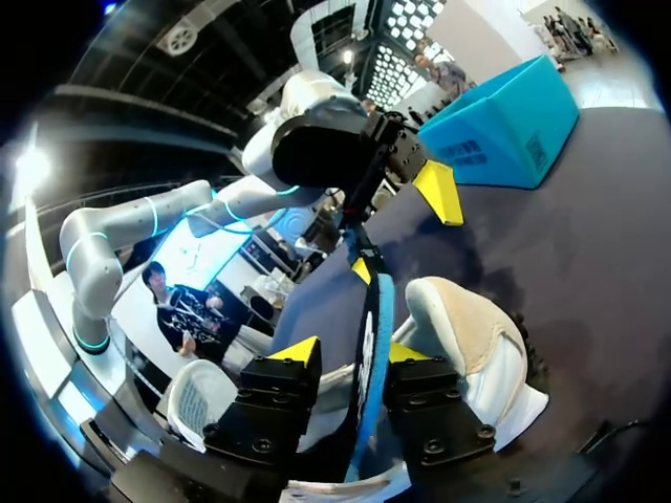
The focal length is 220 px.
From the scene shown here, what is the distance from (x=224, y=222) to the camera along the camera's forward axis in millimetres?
504

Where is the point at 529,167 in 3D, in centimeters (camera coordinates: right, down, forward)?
(24.4, -12.3, 20.6)

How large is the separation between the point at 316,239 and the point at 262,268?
2117 mm

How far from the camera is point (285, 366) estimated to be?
0.273 feet

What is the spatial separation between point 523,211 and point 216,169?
7.308 m

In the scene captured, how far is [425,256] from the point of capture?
1.122 feet

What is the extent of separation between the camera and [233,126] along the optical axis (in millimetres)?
4940

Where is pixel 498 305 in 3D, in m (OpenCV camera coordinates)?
(0.142, 0.046, 0.174)

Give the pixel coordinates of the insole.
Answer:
(369, 315)

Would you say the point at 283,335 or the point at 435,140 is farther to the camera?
the point at 283,335

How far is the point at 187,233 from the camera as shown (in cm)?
168.3

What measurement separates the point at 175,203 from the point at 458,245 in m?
0.637

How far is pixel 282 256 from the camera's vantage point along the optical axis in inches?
172.82

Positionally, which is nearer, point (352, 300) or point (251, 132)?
point (352, 300)

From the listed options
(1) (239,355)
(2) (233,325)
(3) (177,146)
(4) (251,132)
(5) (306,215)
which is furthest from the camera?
(4) (251,132)

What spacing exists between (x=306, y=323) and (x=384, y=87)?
7.836 metres

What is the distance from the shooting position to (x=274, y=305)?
3724mm

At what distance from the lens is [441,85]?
1980mm
